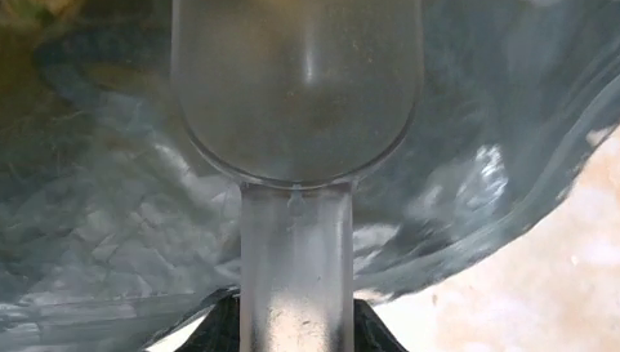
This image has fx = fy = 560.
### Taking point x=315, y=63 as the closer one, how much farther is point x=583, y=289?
Approx. 12 centimeters.

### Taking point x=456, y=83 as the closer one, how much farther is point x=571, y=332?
Approx. 6 centimeters.

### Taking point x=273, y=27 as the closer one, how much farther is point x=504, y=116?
Approx. 7 centimeters.

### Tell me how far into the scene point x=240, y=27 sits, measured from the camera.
Approx. 13 centimeters.

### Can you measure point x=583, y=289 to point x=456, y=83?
Approx. 13 centimeters.

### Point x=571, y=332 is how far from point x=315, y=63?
Approx. 20 centimeters.

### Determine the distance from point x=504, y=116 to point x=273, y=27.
Approx. 10 centimeters.

